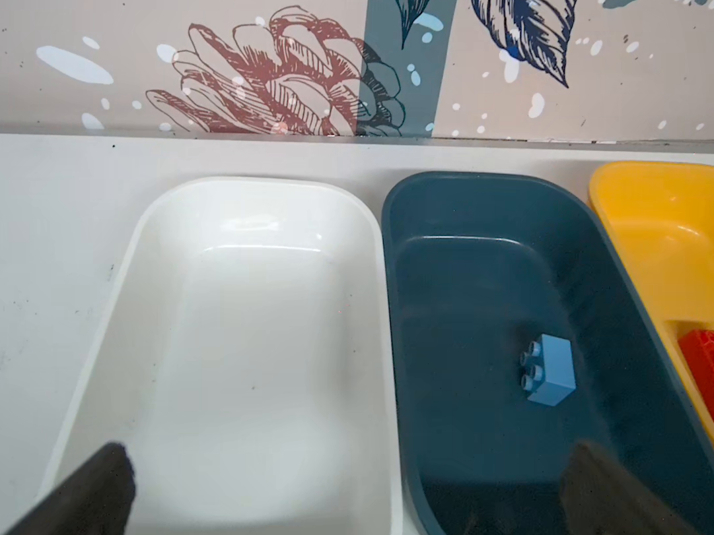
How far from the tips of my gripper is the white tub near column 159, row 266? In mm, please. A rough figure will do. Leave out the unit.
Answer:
257
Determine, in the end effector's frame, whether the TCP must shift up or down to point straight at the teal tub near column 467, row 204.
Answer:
down
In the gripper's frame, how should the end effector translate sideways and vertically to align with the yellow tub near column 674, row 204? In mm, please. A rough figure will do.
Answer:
303 right, 91 down
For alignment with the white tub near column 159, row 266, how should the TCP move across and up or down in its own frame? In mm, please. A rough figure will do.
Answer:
128 left, 89 down
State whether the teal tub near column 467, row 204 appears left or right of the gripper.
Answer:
right
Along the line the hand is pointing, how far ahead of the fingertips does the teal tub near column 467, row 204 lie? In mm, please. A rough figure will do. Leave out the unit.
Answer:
264
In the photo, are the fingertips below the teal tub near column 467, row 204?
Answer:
yes
